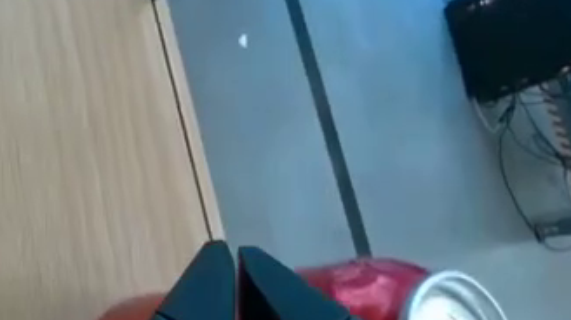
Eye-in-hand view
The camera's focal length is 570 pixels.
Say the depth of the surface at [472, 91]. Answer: 9 ft
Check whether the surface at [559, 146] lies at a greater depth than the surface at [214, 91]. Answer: yes
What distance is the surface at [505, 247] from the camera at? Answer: 8 ft
